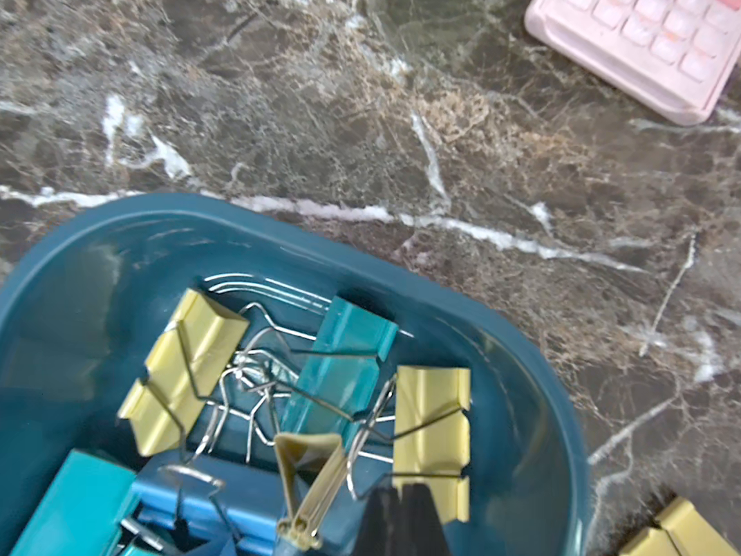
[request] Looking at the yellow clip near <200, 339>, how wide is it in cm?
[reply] 2.6
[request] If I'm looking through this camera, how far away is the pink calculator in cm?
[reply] 18.1
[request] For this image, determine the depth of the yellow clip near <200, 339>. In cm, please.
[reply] 16.6
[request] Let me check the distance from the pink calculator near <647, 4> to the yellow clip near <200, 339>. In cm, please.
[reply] 20.7
